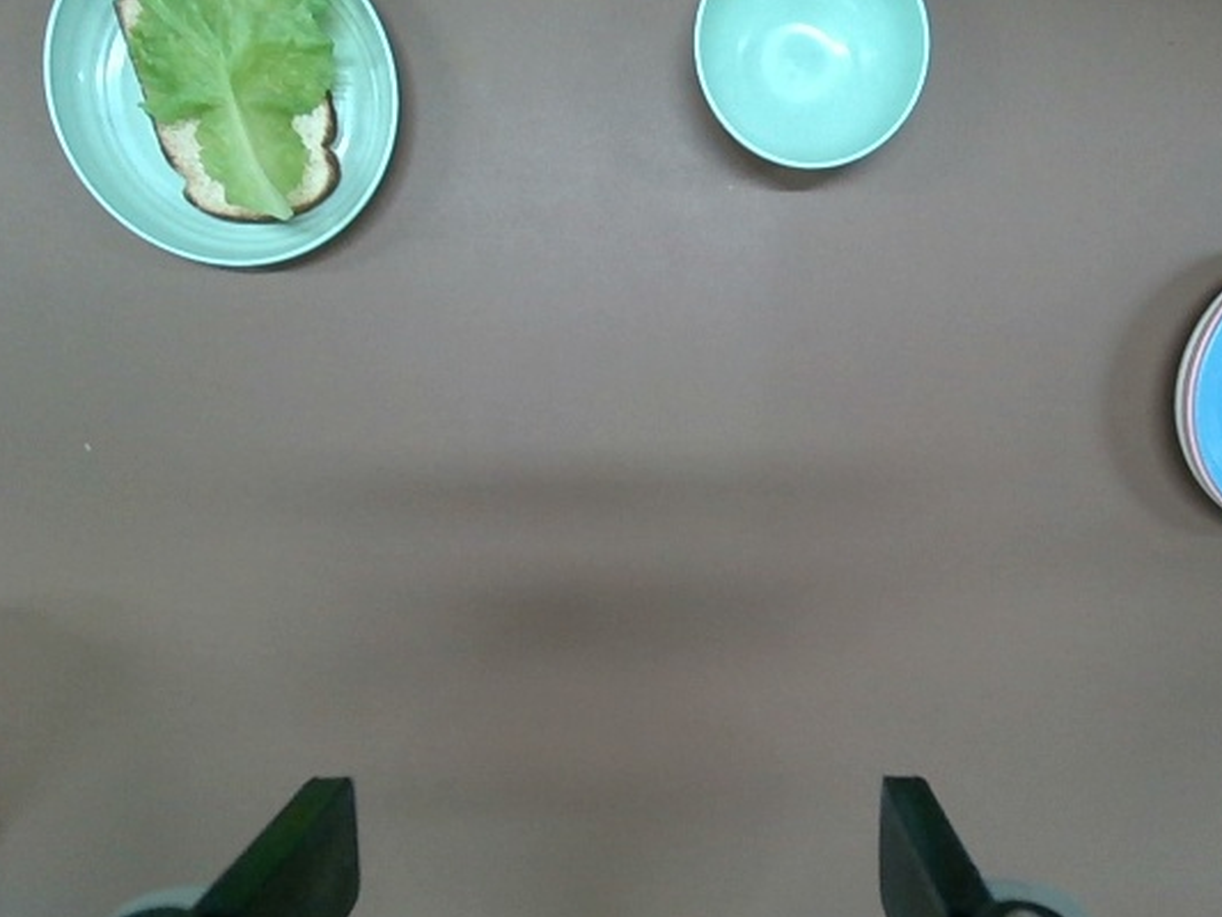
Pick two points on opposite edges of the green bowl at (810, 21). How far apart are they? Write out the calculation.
Physical size ~ 13.6 cm
Edges: (695, 43), (929, 43)
Size in pixels = 929 - 695 = 234 px
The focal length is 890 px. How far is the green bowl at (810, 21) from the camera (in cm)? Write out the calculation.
Distance from the camera = focal length * physical size / size in pixels = 890 * 13.6 / 234 = 51.7 cm
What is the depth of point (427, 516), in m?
0.59
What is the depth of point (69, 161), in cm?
51.4
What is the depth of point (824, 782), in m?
0.64
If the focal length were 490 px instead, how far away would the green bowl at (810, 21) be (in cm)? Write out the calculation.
Distance from the camera = focal length * physical size / size in pixels = 490 * 13.6 / 234 = 28.5 cm
